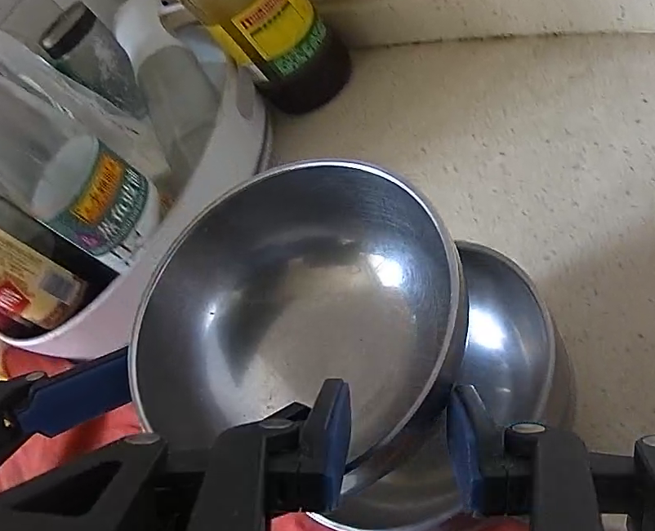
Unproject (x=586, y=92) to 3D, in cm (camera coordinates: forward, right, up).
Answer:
(31.6, 14.6, 9.9)

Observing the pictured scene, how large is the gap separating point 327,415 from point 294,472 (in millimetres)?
21

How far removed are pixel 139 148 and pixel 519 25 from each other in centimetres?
26.2

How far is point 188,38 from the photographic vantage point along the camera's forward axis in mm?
448

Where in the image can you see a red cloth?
(88, 432)

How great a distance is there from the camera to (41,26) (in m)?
0.543

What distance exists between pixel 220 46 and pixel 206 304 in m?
0.258

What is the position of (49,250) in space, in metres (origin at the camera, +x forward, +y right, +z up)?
(0.368, -0.181, 0.009)

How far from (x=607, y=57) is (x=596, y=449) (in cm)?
22.7

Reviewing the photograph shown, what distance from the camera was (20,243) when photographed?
1.131 ft

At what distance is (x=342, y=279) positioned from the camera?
189mm

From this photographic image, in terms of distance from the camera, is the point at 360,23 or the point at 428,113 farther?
the point at 360,23

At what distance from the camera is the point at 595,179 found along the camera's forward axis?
0.942 ft

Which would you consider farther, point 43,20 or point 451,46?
point 43,20

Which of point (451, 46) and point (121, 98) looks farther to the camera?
point (121, 98)

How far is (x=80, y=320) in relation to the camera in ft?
1.191

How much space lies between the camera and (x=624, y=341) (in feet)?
0.798

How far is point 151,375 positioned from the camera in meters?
0.174
